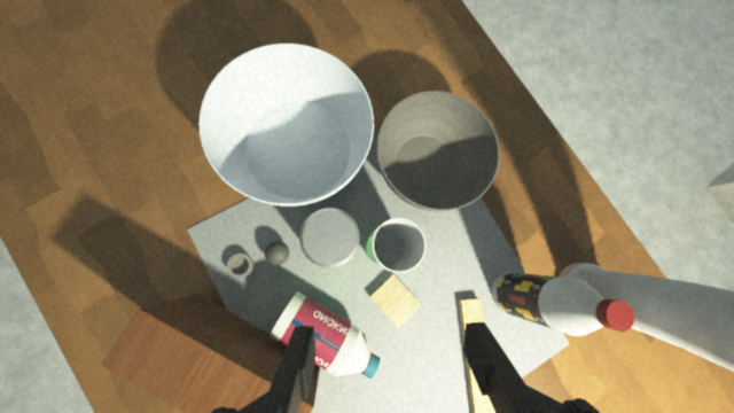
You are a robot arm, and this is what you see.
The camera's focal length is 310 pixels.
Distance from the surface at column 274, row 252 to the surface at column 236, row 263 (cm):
7 centimetres
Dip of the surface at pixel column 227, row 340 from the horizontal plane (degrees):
90°
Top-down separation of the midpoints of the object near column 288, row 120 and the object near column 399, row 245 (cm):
21 centimetres
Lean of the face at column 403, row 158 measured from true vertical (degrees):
89°
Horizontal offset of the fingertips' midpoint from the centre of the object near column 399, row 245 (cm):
7 centimetres
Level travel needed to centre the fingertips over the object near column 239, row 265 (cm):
17 centimetres
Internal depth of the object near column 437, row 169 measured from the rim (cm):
8 centimetres
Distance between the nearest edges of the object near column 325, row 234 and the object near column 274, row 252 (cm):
3 centimetres
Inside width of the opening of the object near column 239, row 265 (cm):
3 centimetres
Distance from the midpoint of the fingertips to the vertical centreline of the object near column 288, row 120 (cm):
23 centimetres
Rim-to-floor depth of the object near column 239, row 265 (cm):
1 centimetre
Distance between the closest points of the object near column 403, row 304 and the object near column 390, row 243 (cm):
1 centimetre
